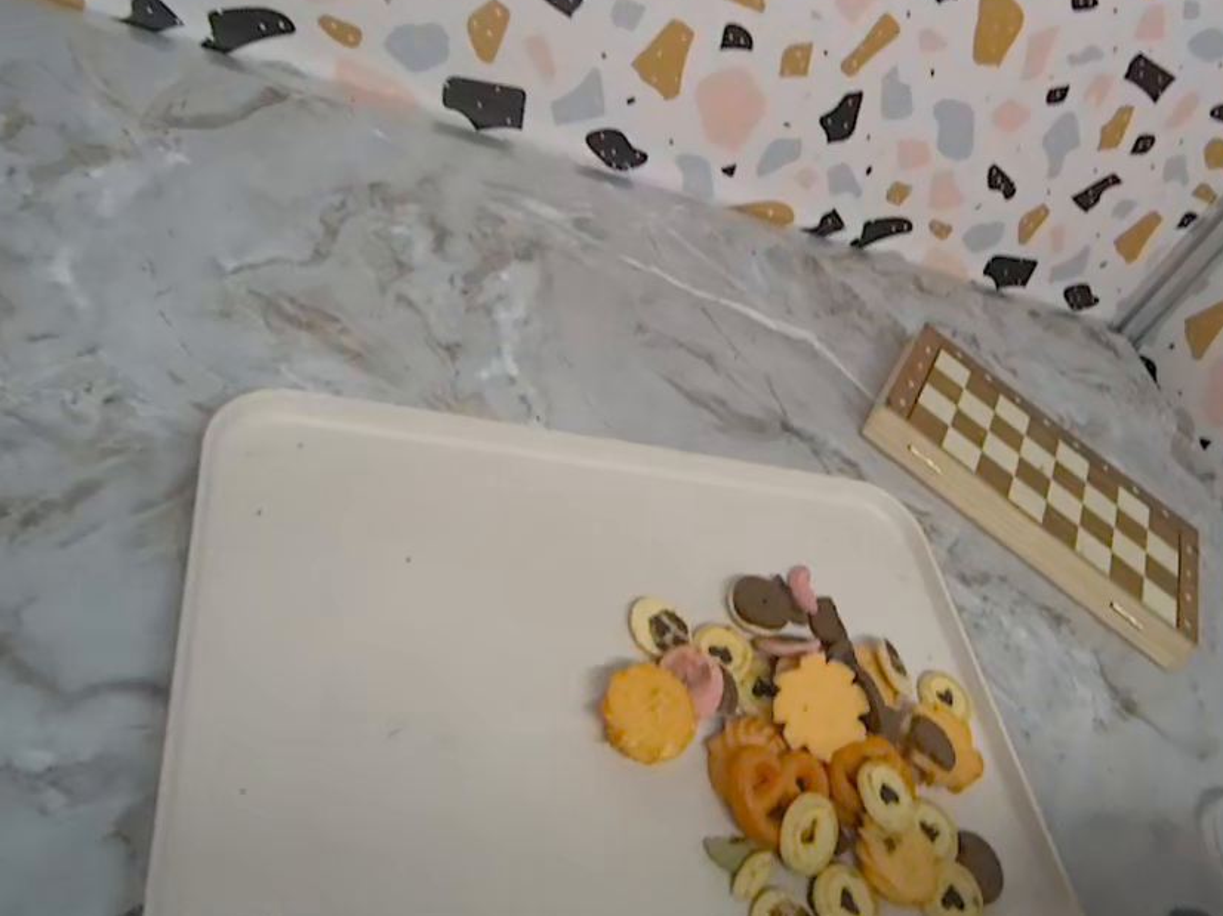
What's the span of the chessboard at pixel [948, 421] along its longest direction?
9.5 in.
What's the depth of the tray at pixel [396, 802] in this frame?
13.8 in.
